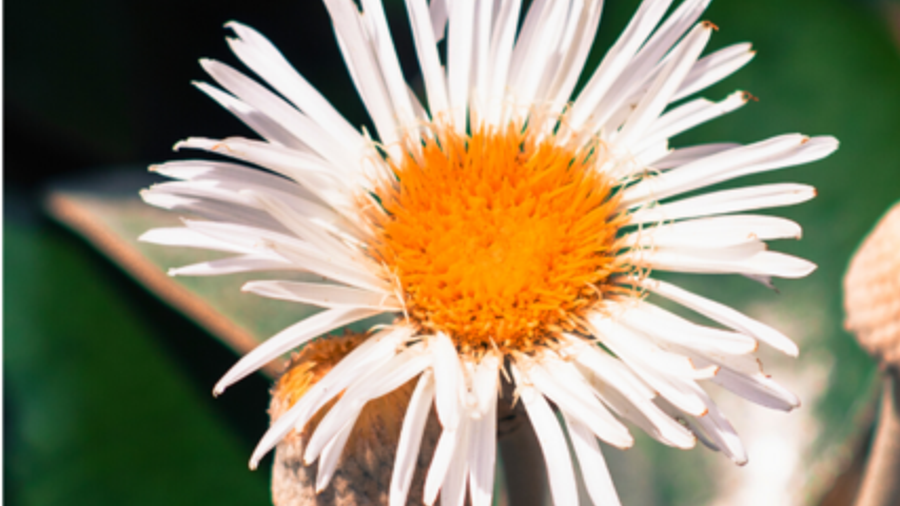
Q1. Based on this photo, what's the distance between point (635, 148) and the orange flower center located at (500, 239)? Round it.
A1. 1 centimeter

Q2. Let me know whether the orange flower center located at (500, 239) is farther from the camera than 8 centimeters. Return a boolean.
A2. True

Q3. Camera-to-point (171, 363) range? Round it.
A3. 18 centimeters

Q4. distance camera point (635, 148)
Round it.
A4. 13 centimeters

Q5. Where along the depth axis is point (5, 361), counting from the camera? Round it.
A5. 17 centimeters

